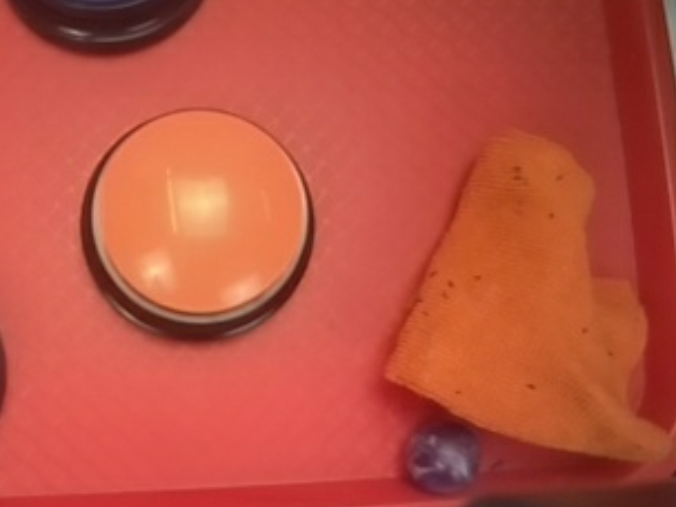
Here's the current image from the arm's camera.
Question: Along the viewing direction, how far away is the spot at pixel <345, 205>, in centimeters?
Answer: 29.9 centimeters.

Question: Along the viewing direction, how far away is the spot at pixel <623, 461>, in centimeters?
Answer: 29.3 centimeters.

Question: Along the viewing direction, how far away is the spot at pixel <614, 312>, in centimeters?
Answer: 30.4 centimeters.

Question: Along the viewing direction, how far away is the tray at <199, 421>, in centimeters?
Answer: 27.1 centimeters.

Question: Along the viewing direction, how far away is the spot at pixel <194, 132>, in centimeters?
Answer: 25.5 centimeters.

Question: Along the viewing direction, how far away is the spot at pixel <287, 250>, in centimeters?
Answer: 25.6 centimeters.

